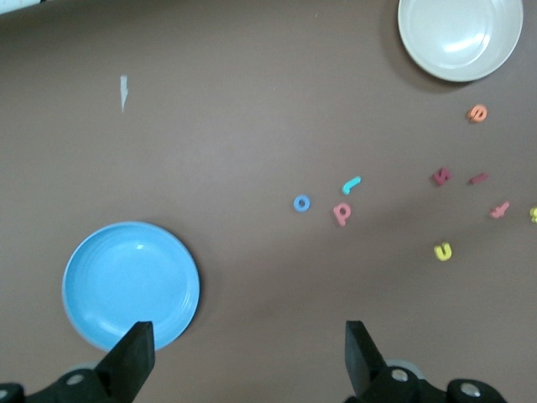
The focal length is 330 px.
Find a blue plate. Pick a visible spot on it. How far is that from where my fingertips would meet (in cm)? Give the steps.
Where the fingertips would meet: at (250, 328), depth ≈ 16.4 cm
Blue plate: at (131, 273), depth ≈ 49.3 cm
Ahead = object depth - fingertip depth = 49.3 - 16.4 = 32.9 cm
Right of the fingertips ≈ -20.3 cm
Down from the fingertips ≈ 4.1 cm
Straight-line distance = √(ahead² + right² + down²) = √(32.9² + (-20.3)² + 4.1²) = 38.9 cm
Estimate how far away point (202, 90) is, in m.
0.498
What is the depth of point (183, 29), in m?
0.494
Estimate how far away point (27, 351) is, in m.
0.491
